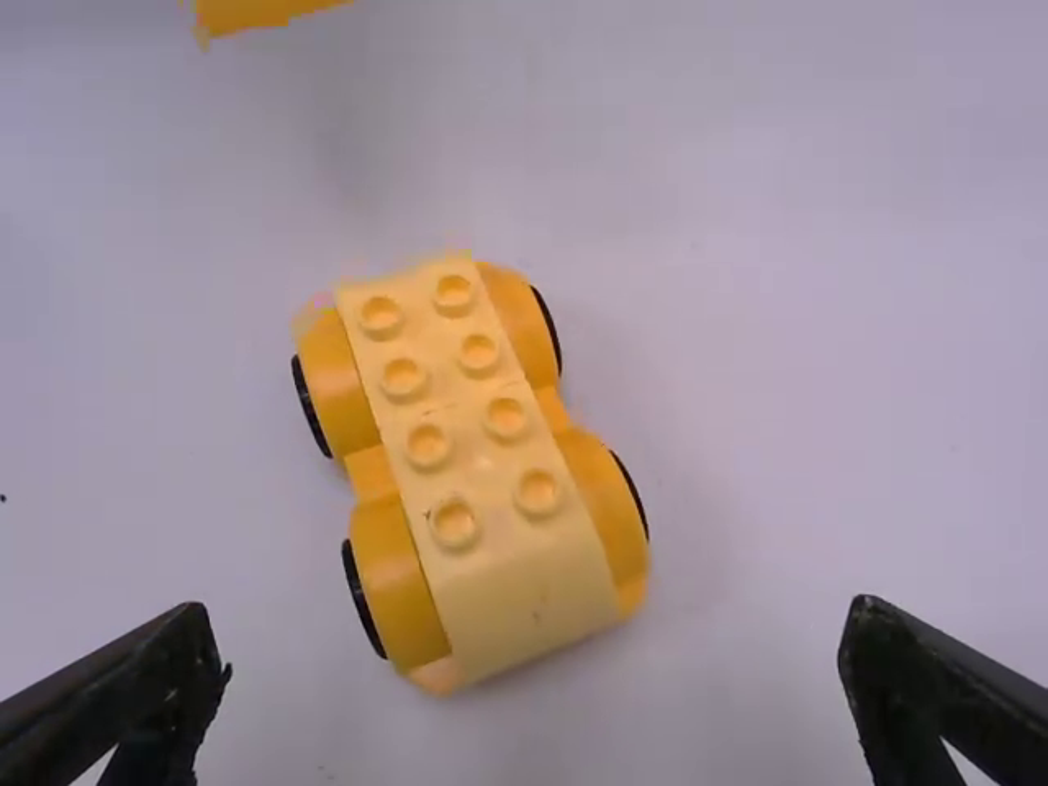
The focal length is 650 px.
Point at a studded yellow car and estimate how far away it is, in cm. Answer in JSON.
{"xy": [474, 474], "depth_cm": 12.1}
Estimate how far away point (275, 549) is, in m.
0.153
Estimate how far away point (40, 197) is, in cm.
20.3
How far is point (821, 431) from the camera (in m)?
0.170
